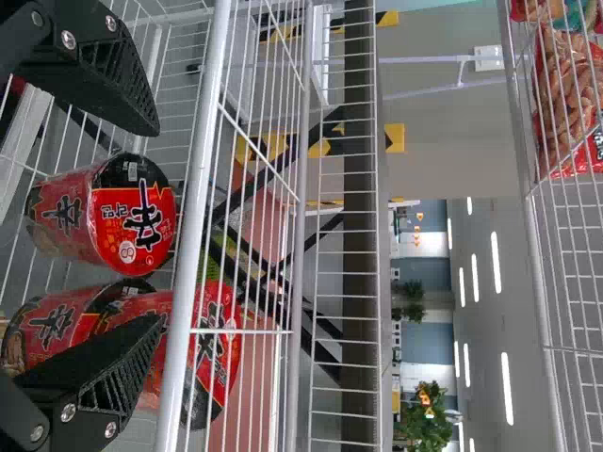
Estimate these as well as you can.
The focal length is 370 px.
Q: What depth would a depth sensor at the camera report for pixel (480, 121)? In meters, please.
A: 1.47
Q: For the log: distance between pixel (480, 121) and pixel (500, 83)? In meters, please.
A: 0.19
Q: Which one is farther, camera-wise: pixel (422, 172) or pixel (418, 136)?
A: pixel (422, 172)
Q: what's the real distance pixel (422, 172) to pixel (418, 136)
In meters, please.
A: 0.31
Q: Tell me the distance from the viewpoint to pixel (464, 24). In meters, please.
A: 1.62
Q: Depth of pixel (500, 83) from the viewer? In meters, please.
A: 1.49
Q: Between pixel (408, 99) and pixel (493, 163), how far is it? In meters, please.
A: 0.50
